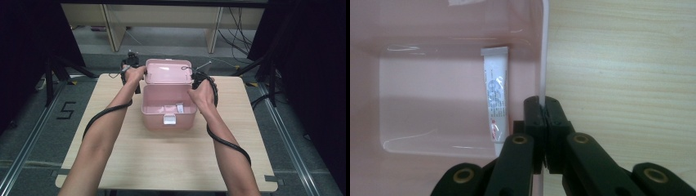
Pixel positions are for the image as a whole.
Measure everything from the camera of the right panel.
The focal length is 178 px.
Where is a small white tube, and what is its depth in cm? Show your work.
Pixel: (495, 101)
Endpoints: (494, 47), (494, 142)
Size in the image = 142 − 47 = 95 px
True size ≈ 11.1 cm
Distance = focal length × true size ÷ size in the image = 178 × 11.1 ÷ 95 = 20.8 cm
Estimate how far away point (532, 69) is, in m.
0.203
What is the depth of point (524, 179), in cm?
5.3
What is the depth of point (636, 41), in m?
0.199
